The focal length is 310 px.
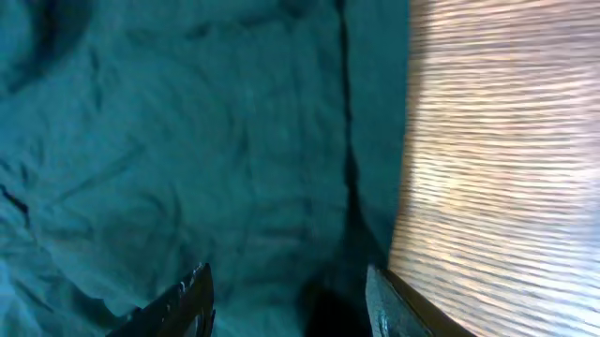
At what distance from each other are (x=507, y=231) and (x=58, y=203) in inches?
12.42

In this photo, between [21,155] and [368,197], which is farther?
[21,155]

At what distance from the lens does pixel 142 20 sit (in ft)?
0.560

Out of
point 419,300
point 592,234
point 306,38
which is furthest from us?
point 306,38

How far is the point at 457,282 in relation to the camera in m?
0.115

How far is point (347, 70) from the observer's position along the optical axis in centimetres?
12.0

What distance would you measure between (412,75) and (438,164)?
0.034m

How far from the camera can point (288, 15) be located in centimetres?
12.7

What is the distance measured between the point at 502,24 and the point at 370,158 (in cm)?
6.1

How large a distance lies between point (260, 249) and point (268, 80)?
0.278ft

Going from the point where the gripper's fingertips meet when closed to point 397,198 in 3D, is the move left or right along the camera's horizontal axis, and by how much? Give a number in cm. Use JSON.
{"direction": "right", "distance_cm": 4.0}

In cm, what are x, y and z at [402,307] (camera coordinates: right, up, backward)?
(2.4, -3.1, -6.8)

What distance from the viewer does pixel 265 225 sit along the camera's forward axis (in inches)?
6.07

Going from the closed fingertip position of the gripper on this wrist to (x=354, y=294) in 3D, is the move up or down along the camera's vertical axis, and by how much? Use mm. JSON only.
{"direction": "down", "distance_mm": 24}

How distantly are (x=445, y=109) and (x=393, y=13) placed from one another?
0.128 feet

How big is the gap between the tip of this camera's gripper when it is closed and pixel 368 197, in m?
0.049

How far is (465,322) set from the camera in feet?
0.381

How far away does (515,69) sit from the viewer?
95 millimetres

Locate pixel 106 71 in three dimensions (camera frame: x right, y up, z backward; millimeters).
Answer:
(-123, 62, -195)

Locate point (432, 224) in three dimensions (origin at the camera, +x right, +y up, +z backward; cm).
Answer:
(5.2, -2.2, -11.6)

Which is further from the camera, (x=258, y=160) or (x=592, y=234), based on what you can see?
(x=258, y=160)

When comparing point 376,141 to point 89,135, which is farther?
point 89,135

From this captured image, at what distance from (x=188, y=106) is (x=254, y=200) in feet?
0.210

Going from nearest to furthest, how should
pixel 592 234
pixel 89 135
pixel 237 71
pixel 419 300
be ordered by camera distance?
1. pixel 419 300
2. pixel 592 234
3. pixel 237 71
4. pixel 89 135

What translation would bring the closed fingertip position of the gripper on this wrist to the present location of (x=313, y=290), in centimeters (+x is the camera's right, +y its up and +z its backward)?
(0.8, -2.6, -5.4)

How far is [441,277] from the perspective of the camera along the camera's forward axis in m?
0.118

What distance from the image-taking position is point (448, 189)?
0.111 metres
